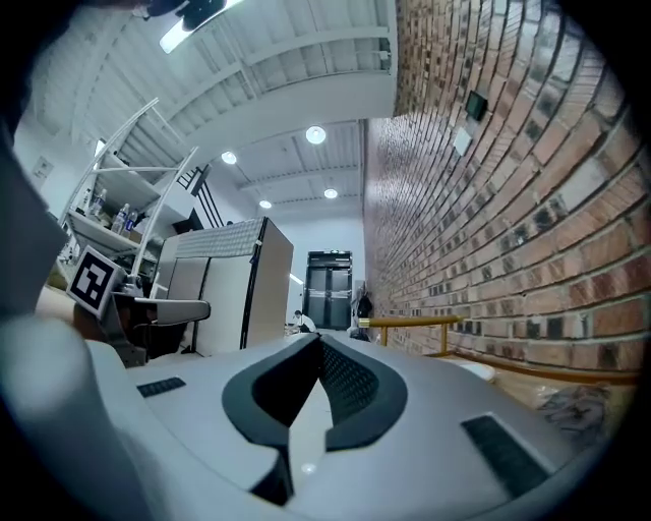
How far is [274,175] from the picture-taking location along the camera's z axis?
19.837 feet

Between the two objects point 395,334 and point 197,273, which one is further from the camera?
point 197,273

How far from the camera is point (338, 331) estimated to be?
213.77 inches

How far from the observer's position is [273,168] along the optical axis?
18.578 feet

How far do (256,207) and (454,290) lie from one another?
8607 mm

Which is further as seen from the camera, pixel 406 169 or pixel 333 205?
pixel 333 205

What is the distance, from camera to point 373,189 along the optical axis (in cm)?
296.3

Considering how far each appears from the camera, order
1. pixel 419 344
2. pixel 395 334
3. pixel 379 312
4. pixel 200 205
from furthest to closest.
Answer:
pixel 200 205, pixel 379 312, pixel 395 334, pixel 419 344

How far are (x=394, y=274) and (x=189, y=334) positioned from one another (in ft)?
8.852

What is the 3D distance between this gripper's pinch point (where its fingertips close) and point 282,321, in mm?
2240

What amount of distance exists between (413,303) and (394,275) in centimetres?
63.6

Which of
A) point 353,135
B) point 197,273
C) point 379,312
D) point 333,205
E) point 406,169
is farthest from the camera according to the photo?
point 333,205

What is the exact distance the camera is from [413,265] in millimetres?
1074

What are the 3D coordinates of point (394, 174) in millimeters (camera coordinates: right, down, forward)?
(796, -901, 1440)

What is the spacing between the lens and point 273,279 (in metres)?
1.908

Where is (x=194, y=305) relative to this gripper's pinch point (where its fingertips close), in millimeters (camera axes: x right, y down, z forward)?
(-159, 10, 60)

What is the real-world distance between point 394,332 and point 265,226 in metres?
1.884

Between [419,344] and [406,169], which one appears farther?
[406,169]

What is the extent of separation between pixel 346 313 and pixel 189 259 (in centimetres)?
526.7

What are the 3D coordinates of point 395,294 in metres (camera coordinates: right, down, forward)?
(0.823, 0.397, 1.564)

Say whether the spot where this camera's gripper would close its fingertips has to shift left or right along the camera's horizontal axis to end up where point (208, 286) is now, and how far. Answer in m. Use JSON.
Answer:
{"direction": "left", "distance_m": 1.453}

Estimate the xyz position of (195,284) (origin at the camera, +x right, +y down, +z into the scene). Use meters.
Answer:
(-1.743, 0.366, 1.804)

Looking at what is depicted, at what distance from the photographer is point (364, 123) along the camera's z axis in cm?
323.1

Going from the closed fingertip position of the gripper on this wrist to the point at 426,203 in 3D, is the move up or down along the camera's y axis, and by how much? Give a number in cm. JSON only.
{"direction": "up", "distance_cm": 39.4}

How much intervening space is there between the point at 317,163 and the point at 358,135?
6.586 ft

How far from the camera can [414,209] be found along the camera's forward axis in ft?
3.308

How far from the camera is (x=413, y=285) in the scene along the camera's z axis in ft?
3.485
